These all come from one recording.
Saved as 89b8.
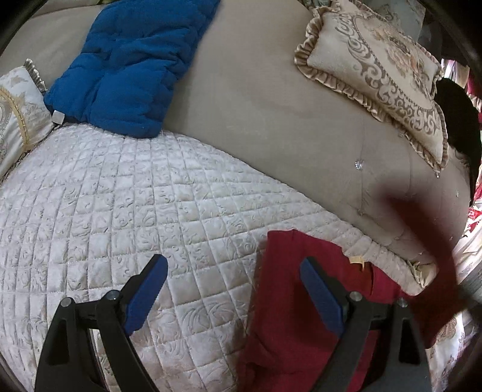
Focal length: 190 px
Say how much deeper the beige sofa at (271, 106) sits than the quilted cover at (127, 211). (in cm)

Approx. 11.8 centimetres

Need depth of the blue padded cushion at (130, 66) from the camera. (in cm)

Approx. 28.4 centimetres

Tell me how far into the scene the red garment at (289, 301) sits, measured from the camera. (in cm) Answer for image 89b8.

Approx. 17.6 centimetres

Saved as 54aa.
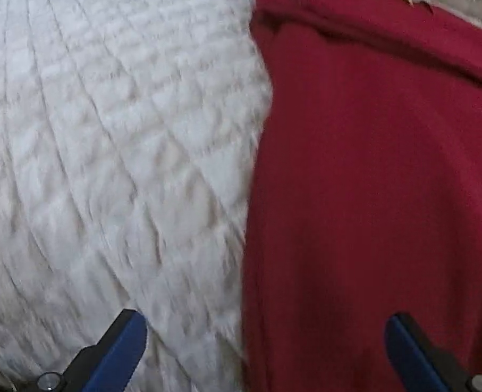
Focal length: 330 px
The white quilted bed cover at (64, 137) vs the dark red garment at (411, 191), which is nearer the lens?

The dark red garment

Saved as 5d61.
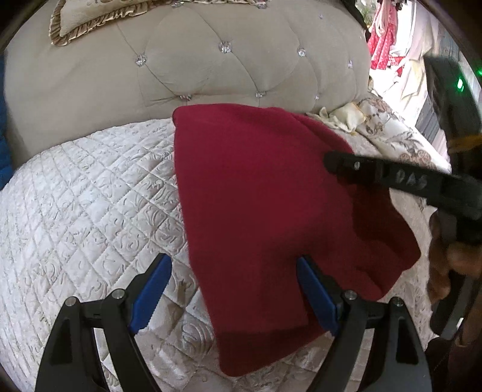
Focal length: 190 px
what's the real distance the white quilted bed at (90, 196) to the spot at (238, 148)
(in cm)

Approx. 19.7 centimetres

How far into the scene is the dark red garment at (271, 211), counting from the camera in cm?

Approx. 12.9 centimetres

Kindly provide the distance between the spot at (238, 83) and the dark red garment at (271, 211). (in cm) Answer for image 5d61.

Approx. 30.4 centimetres

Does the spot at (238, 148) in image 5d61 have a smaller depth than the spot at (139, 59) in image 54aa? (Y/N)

Y

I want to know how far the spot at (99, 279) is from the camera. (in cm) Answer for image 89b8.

Approx. 15.1 centimetres

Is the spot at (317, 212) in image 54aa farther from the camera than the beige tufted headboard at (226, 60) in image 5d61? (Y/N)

N

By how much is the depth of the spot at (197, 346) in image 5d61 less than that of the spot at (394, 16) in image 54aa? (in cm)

16.0 centimetres

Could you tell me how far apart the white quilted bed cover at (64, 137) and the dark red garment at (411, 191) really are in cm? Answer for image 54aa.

Approx. 20.2 centimetres

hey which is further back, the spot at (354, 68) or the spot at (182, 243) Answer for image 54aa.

The spot at (354, 68)

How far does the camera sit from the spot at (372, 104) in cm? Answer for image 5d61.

Approx. 39.6 centimetres

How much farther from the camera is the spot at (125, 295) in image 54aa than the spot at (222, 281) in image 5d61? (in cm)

2.3 centimetres

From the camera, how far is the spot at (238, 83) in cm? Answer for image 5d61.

Approx. 30.8 centimetres

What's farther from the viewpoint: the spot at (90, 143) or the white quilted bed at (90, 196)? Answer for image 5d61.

The spot at (90, 143)

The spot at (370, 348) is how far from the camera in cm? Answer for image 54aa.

Approx. 11.3 centimetres

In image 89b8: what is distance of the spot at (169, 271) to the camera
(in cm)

Approx. 19.1 centimetres

